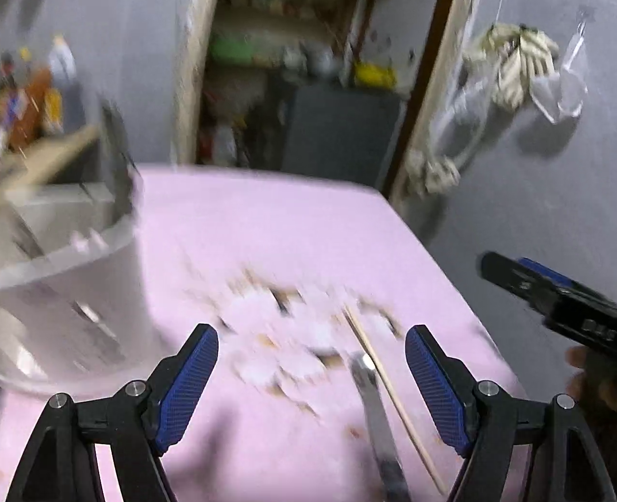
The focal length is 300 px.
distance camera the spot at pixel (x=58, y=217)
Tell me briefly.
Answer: The range from the camera to the spot at pixel (x=58, y=217) is 13.3 cm.
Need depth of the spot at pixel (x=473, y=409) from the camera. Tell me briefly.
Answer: Relative to the camera, the spot at pixel (x=473, y=409) sits at a depth of 6.3 cm.
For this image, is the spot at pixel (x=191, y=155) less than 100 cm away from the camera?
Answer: Yes
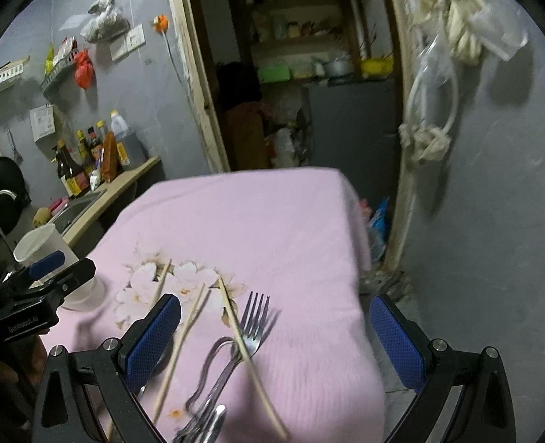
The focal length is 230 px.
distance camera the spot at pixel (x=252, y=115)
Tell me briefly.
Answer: The range from the camera to the spot at pixel (x=252, y=115) is 149.5 cm.
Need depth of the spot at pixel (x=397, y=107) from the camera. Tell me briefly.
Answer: Relative to the camera, the spot at pixel (x=397, y=107) sits at a depth of 65.1 cm.
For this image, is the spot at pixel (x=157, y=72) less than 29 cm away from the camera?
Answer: No
